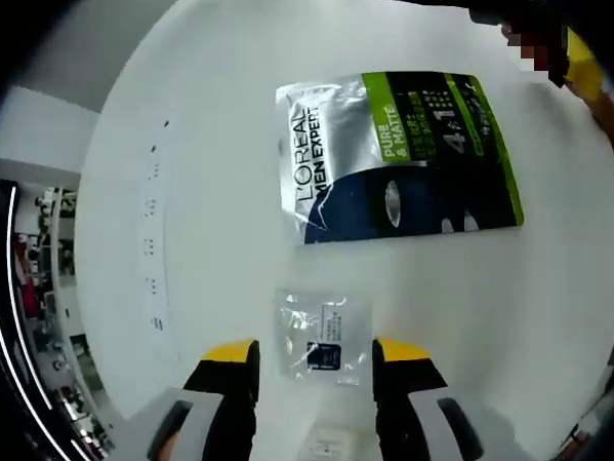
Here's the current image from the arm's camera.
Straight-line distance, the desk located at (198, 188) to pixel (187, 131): 7 cm.
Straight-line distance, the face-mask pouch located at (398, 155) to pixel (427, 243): 6 cm.
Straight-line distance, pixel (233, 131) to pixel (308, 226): 11 cm.
